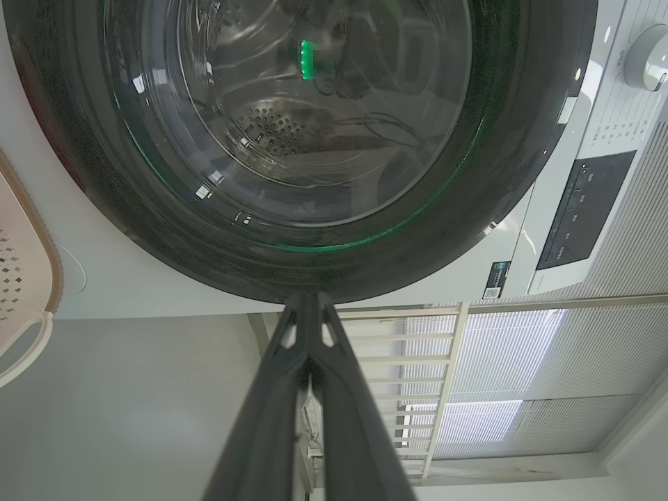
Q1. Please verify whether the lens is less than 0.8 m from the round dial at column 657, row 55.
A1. Yes

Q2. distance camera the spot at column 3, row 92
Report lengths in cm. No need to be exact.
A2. 36 cm

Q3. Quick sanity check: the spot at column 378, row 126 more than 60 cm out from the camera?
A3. No

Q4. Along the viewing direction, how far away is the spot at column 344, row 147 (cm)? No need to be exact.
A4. 43 cm

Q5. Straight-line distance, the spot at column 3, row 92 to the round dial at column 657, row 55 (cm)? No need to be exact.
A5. 74 cm

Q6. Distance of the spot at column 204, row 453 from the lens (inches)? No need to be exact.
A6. 49 in

